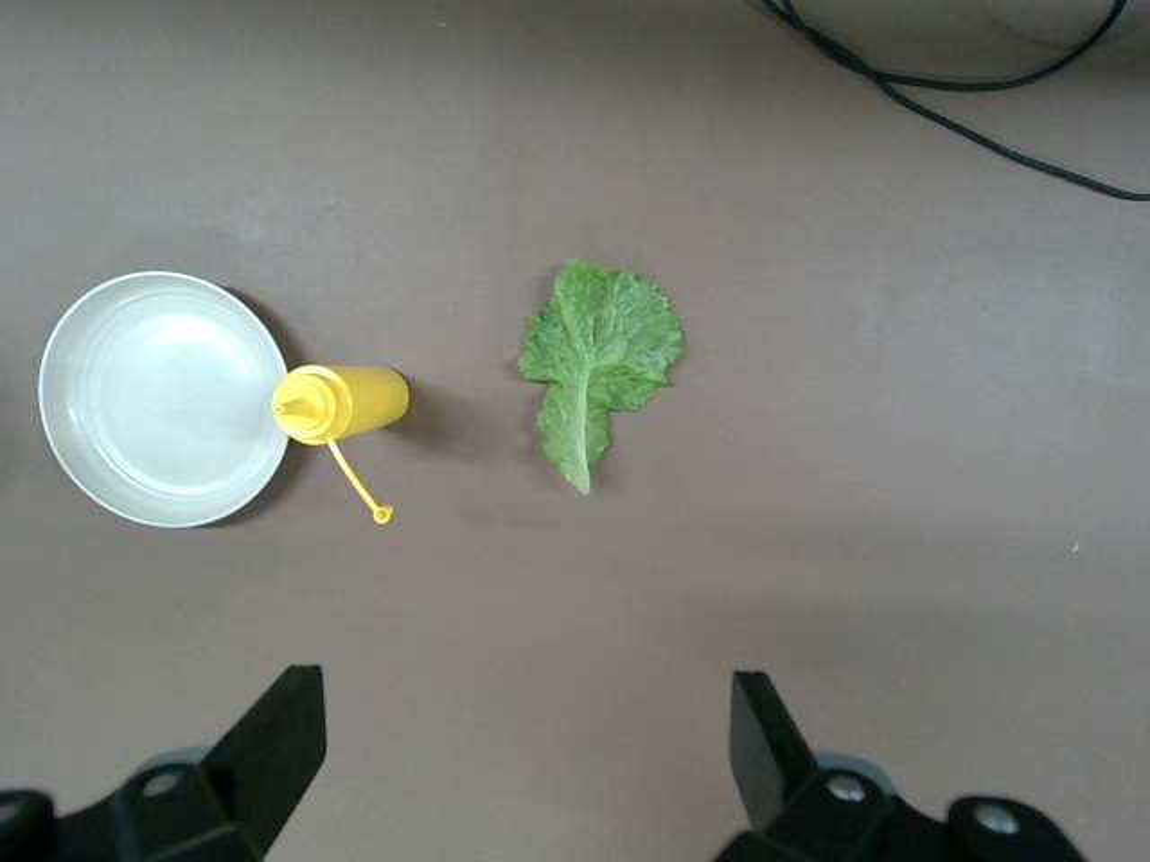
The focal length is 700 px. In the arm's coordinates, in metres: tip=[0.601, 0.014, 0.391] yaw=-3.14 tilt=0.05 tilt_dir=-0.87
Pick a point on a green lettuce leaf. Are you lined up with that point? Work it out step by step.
Green lettuce leaf: pixel (593, 360)
Going straight down, the gripper lands at: (577, 474)
Error right in the image ≈ 0.013 m
Error up in the image ≈ 0.087 m
Image right, in the arm's axes = (cos(yaw), sin(yaw)) = (cos(-3.14), sin(-3.14)) = (-1.000, -0.002)
Image up, in the arm's axes = (-sin(yaw), cos(yaw)) = (0.002, -1.000)
Move = error right × image right + error up × image up = 0.013 × (-1.000, -0.002) + 0.087 × (0.002, -1.000) = (-0.013, -0.087) m
New position = tip + move = (0.601, 0.014) + (-0.013, -0.087) = (0.588, -0.073) m
Distance to move = √((-0.013)² + (-0.087)²) = 0.088 m
Lined up (within 0.02 m)? 0.088 ≥ 0.02, so no
